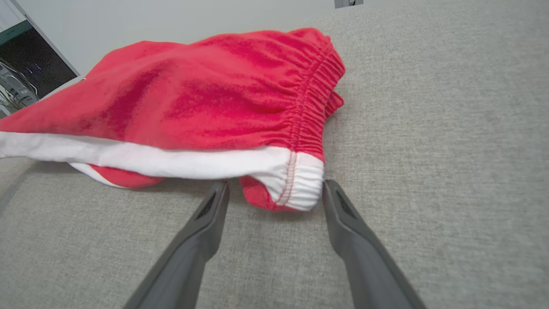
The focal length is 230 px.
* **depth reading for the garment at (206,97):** 11 centimetres
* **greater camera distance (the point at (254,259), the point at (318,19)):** the point at (318,19)
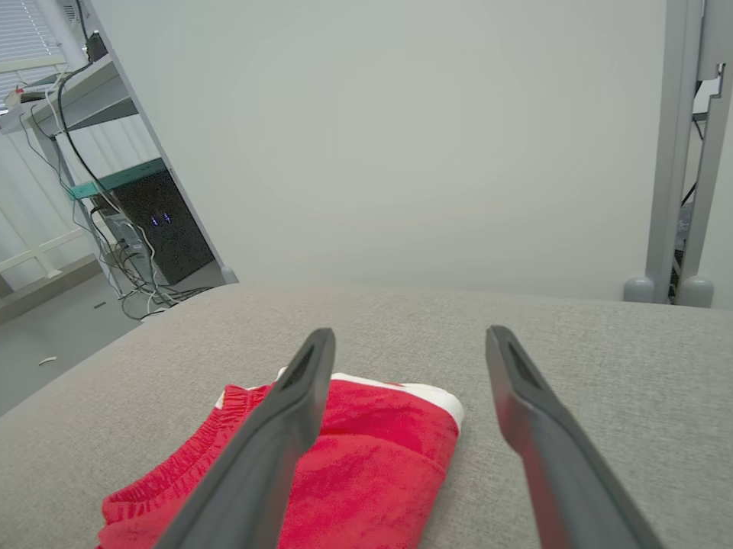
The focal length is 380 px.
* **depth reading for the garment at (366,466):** 16 centimetres
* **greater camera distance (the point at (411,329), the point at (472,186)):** the point at (472,186)
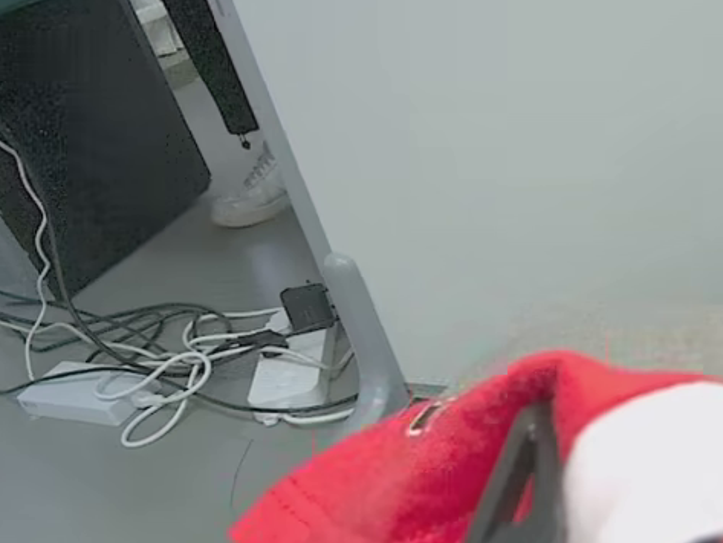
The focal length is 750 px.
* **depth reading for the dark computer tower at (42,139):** 150 centimetres
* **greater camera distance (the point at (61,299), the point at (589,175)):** the point at (61,299)
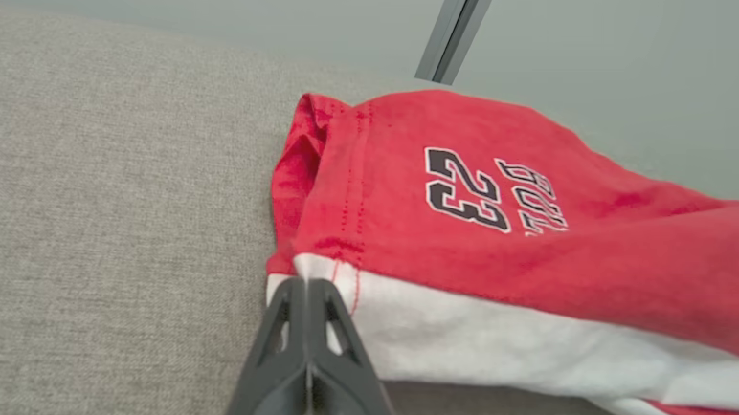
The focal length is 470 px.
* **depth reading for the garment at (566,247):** 14 centimetres
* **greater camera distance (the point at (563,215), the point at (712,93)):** the point at (712,93)
